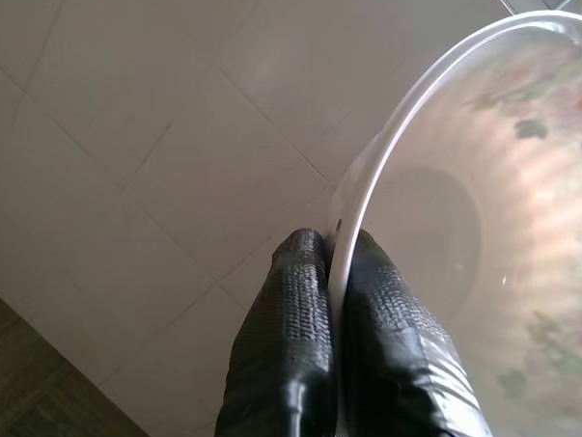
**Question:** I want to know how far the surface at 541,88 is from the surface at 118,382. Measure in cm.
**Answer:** 94.2 cm

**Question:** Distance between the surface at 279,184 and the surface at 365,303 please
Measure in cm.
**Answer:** 41.9 cm

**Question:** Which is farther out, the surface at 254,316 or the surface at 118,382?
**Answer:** the surface at 118,382

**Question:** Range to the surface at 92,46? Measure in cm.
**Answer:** 48.4 cm

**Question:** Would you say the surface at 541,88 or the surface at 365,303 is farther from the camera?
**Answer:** the surface at 541,88

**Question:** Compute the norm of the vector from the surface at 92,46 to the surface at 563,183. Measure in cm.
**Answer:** 53.0 cm

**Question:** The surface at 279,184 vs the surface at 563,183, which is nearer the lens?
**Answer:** the surface at 563,183

